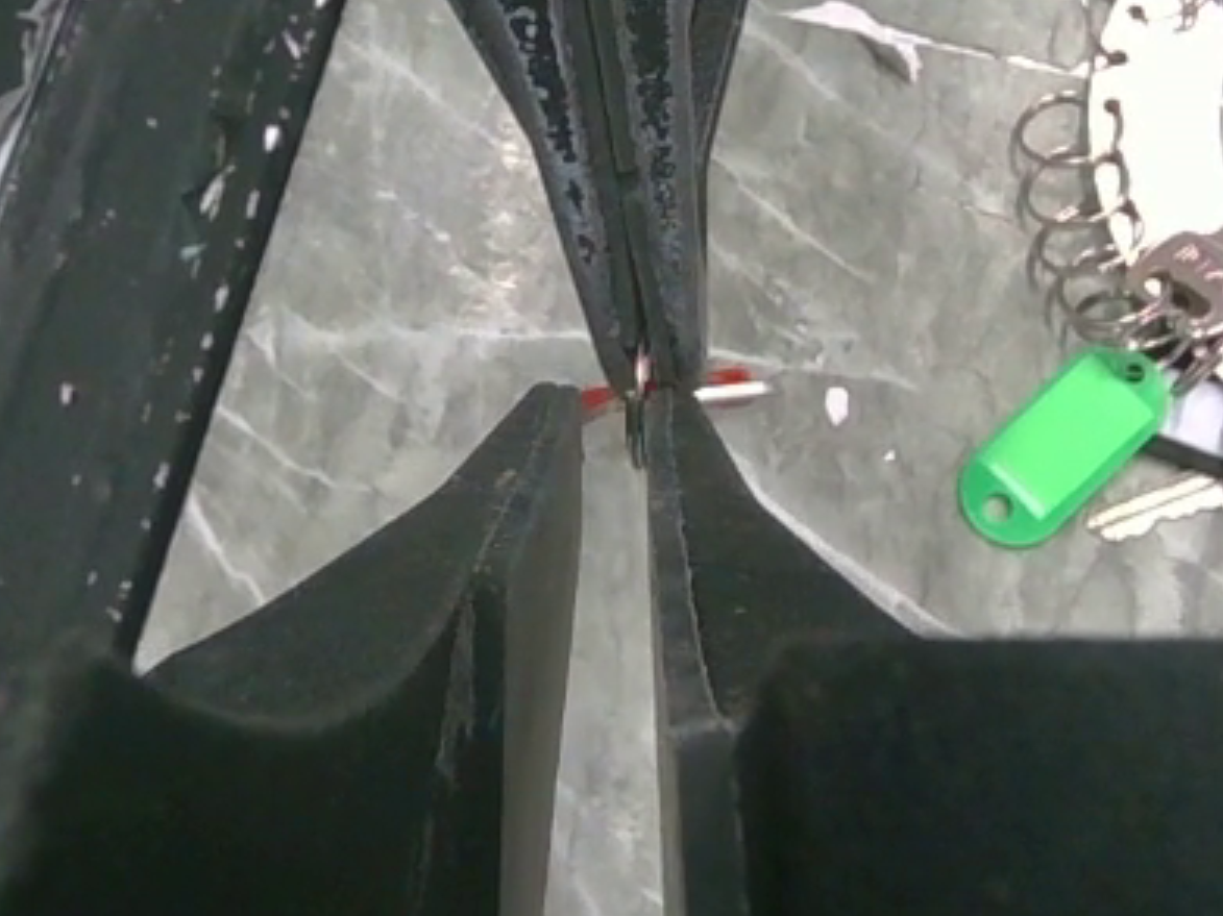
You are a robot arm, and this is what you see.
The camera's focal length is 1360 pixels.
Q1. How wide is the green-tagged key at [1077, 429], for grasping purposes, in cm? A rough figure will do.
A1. approx. 2 cm

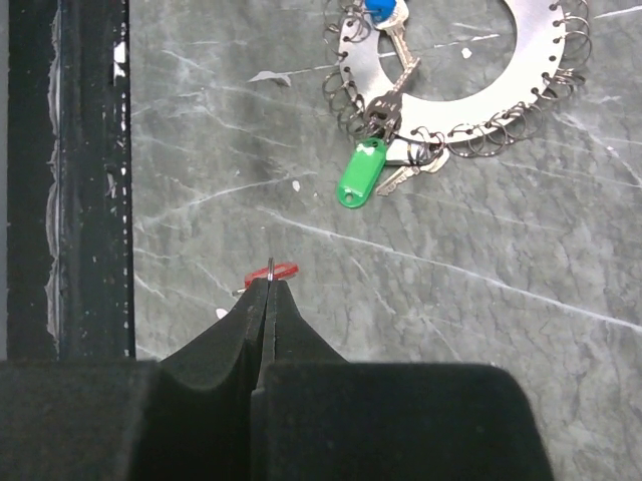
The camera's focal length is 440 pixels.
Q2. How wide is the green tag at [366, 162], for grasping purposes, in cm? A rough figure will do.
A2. approx. 2 cm

